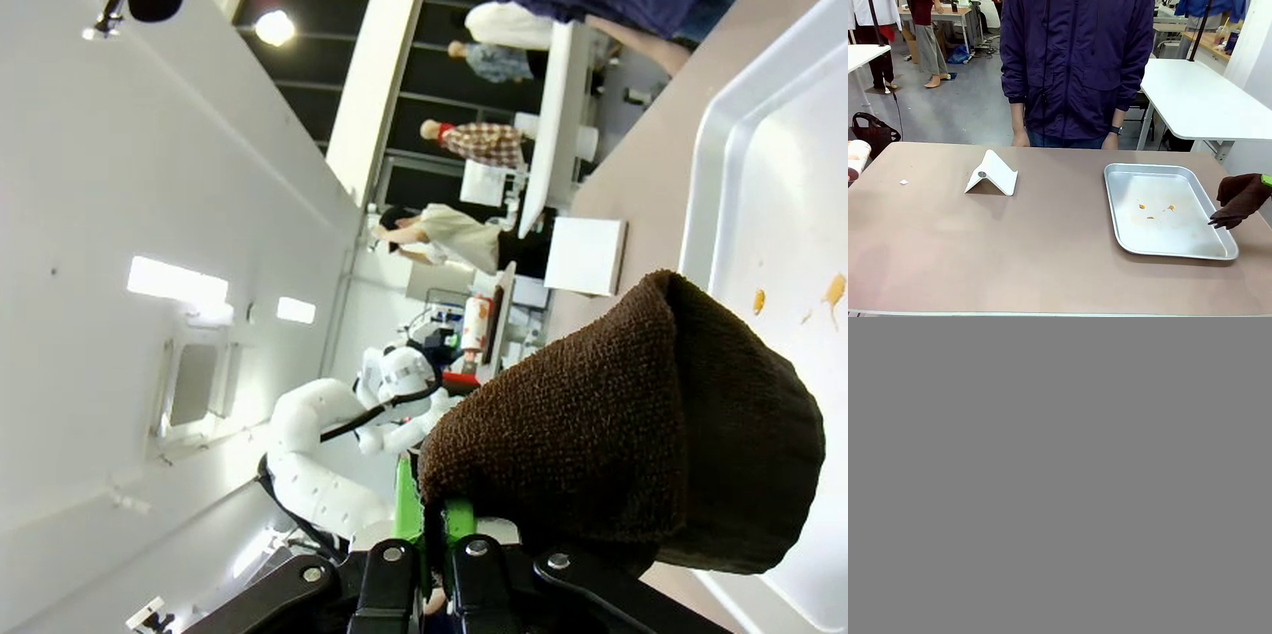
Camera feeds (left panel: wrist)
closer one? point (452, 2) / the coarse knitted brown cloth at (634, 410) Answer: the coarse knitted brown cloth at (634, 410)
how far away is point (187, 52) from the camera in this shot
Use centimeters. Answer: ~228.3 cm
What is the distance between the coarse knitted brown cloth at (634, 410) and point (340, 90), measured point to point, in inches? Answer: ~223.2 in
